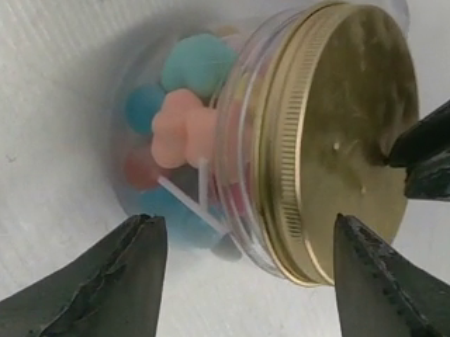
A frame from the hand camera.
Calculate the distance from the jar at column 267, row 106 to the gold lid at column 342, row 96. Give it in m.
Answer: 0.023 m
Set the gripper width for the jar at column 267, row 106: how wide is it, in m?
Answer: 0.087 m
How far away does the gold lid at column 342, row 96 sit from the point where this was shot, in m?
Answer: 0.169 m
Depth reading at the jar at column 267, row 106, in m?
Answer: 0.160 m
